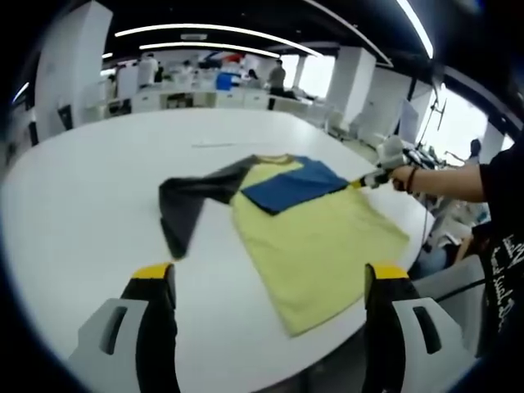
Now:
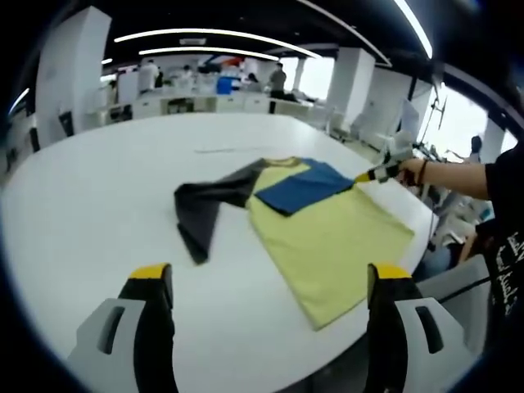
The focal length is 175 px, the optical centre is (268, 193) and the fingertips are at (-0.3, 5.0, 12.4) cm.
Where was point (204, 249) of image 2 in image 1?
[183, 245]
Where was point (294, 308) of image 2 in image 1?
[271, 312]
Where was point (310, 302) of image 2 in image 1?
[289, 307]
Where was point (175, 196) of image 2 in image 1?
[160, 190]
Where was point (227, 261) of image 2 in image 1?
[206, 259]
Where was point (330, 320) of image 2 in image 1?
[309, 327]
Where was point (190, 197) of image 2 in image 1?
[175, 192]
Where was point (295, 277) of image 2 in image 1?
[275, 279]
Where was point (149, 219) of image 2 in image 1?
[133, 214]
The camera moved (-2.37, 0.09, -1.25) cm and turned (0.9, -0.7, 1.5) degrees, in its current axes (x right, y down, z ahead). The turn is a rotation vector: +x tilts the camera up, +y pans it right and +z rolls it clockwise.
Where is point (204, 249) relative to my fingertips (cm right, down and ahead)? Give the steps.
In image 1: (183, 245)
Lens distortion: too large to triangulate
Estimated depth: about 24.4 cm
Right of the camera: about -9.8 cm
Down from the camera: about 8.5 cm
Offset = (right, down, depth) - fingertips = (-9.8, 8.5, 24.4) - (-0.3, 5.0, 12.4) = (-9.5, 3.5, 12.0) cm
If I closed now, would that point be between the fingertips? no
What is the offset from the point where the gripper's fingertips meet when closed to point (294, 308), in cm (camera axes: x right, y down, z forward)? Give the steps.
In image 1: (271, 312)
Lens distortion: too large to triangulate
Estimated depth: about 19.3 cm
Right of the camera: about 3.4 cm
Down from the camera: about 15.1 cm
Offset = (right, down, depth) - fingertips = (3.4, 15.1, 19.3) - (-0.3, 5.0, 12.4) = (3.7, 10.1, 6.9) cm
If I closed now, would that point be between the fingertips? no
